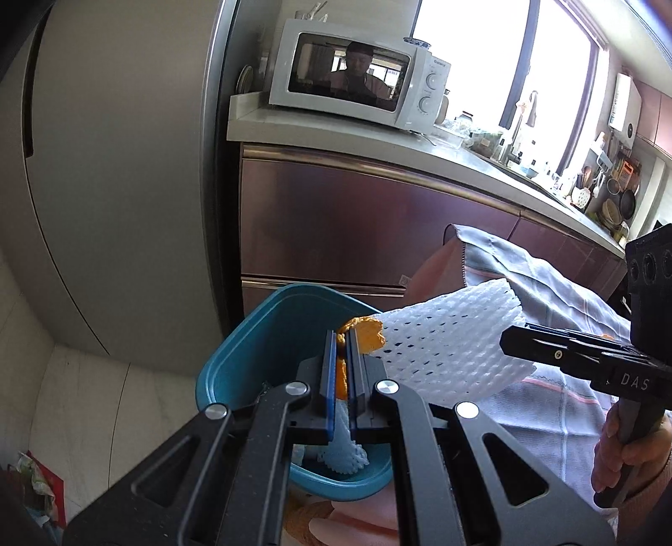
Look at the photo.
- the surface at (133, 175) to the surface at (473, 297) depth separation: 15.3cm
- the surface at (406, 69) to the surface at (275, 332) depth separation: 18.3cm
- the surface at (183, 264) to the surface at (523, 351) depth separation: 32.6cm
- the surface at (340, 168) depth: 46.2cm
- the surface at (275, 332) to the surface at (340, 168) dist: 32.3cm
